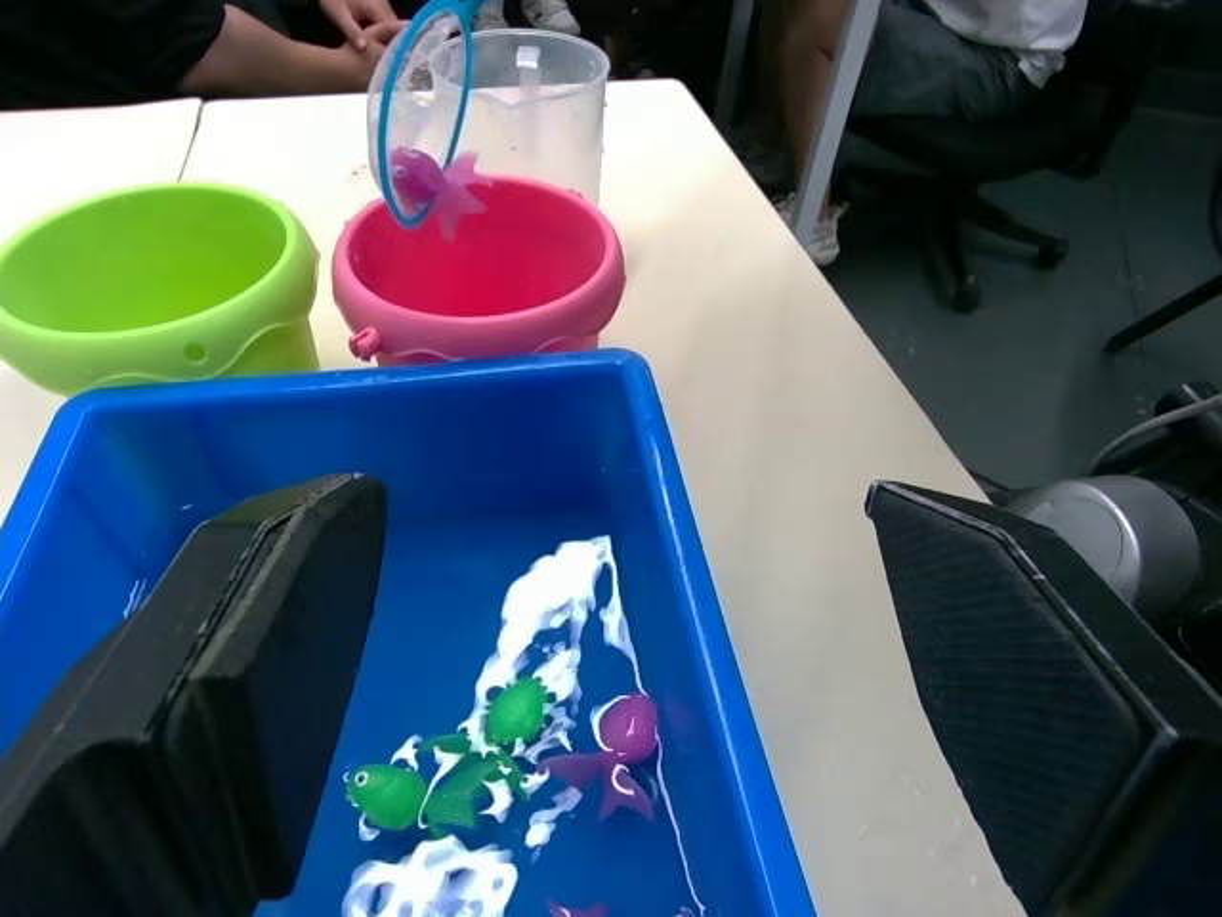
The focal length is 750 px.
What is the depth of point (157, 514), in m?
0.254
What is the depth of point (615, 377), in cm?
24.7
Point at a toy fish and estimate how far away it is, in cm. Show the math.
Pixel: (422, 182)
Edge pixels: (398, 147), (478, 211)
Apparent size = √((478 - 398)² + (211 - 147)²) = 102 px
Actual size ≈ 3.8 cm
Depth = focal length · actual size / apparent size = 750 · 3.8 / 102 = 27.9 cm
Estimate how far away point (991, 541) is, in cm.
7.4
